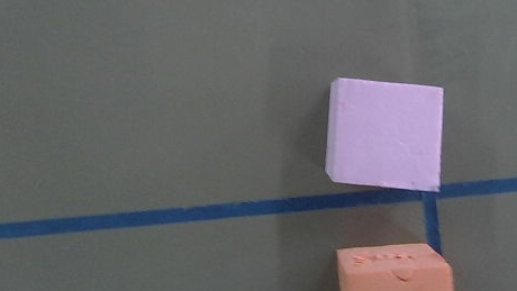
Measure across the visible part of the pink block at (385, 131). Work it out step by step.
Actual span: about 5.8 cm
Edge pixels: (381, 186), (389, 84)
Apparent span = sqrt((389 - 381)^2 + (186 - 84)^2) = 102 px
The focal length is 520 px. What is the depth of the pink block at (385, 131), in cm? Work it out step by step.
Distance from the camera = focal length * actual span / apparent span = 520 * 5.8 / 102 = 29.6 cm
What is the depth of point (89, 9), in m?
0.35
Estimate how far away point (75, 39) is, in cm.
34.7
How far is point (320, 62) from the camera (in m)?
0.36
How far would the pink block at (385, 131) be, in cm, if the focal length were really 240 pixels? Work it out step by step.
Distance from the camera = focal length * actual span / apparent span = 240 * 5.8 / 102 = 13.6 cm
